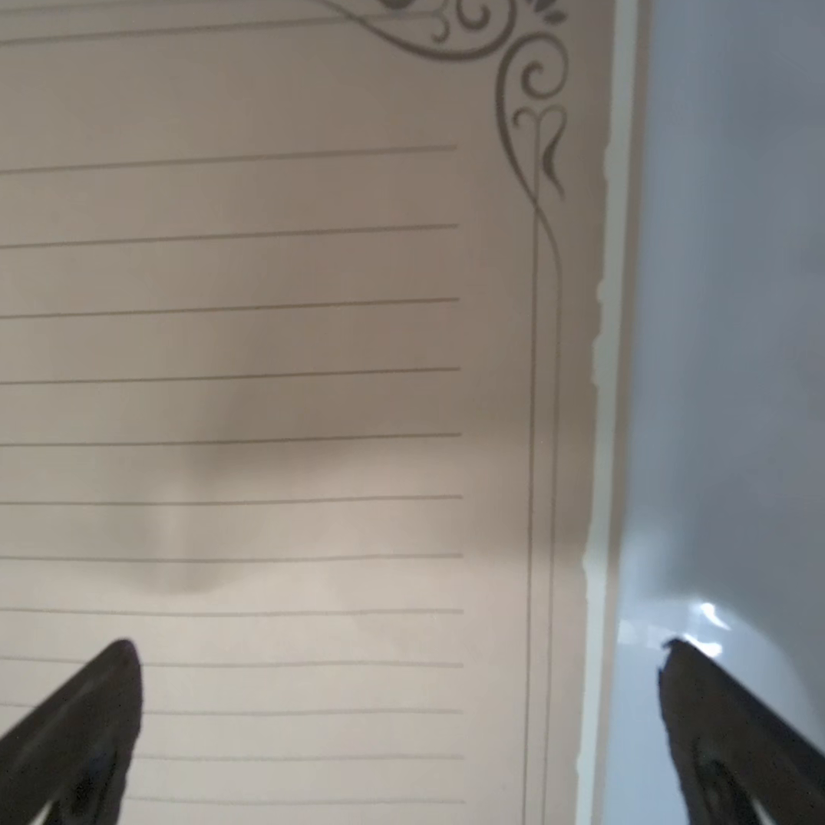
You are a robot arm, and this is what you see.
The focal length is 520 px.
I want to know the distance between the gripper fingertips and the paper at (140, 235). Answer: Looks like 3.4 in.
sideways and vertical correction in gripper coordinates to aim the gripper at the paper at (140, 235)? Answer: The gripper should go 1.9 in left and 2.6 in up.
